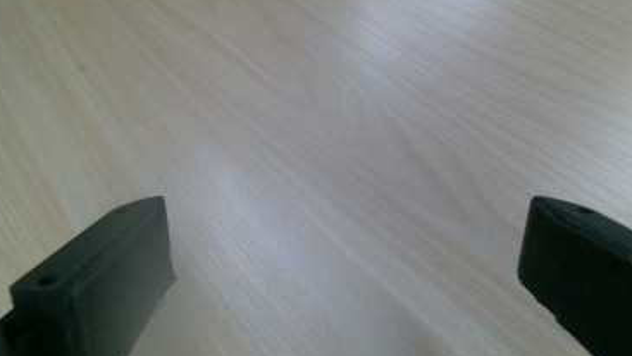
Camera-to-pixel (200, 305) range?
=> about 13.8 centimetres
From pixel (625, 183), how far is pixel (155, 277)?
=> about 20.8 centimetres
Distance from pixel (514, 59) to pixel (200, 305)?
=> about 22.3 centimetres
